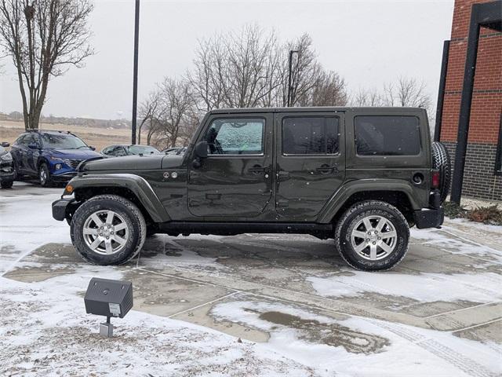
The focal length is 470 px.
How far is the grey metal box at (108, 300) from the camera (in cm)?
317.4
